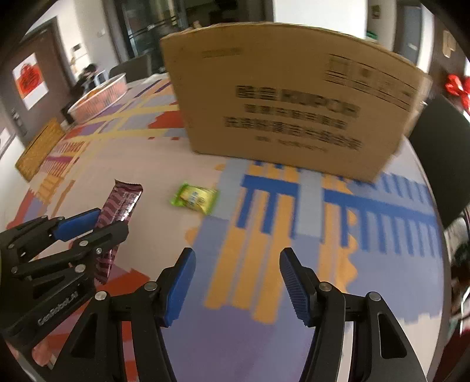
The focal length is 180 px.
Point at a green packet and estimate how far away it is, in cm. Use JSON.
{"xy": [195, 198], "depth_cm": 16.9}
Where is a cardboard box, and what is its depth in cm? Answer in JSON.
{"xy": [294, 103], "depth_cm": 12.8}
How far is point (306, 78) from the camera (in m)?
0.11
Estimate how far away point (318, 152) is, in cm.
16.6
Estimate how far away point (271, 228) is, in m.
0.16
